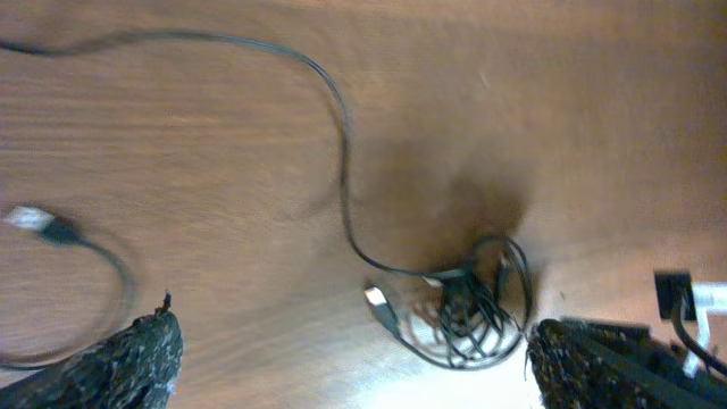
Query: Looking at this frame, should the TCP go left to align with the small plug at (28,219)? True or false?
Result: True
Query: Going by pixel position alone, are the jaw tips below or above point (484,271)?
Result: Below
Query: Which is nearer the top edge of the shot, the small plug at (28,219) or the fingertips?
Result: The small plug at (28,219)
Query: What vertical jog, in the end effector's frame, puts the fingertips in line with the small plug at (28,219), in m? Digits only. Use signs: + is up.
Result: -0.03
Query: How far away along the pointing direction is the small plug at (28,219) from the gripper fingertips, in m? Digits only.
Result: 0.12
